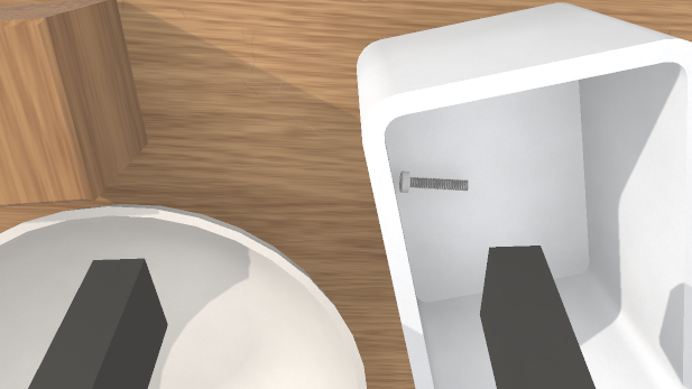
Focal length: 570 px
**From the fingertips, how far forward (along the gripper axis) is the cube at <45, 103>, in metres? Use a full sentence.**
The fingertips would come level with the cube at <45, 103> after a forward move of 0.043 metres.

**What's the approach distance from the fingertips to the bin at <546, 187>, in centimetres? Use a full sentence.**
Along the tool axis, the bin at <546, 187> sits beyond the tool tip by 7.8 centimetres.

